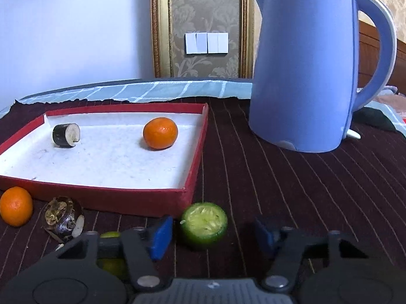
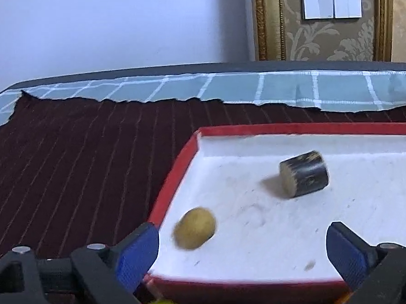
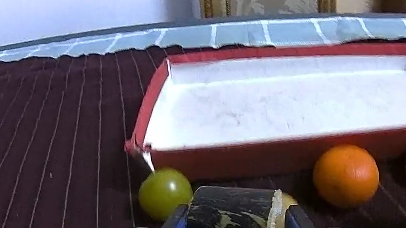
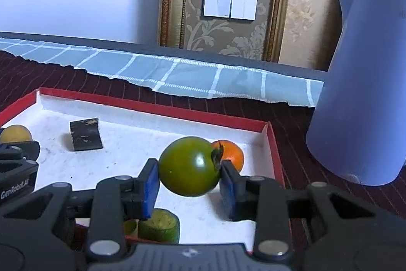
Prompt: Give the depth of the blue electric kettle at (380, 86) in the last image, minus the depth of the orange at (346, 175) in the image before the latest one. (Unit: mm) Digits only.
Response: 38

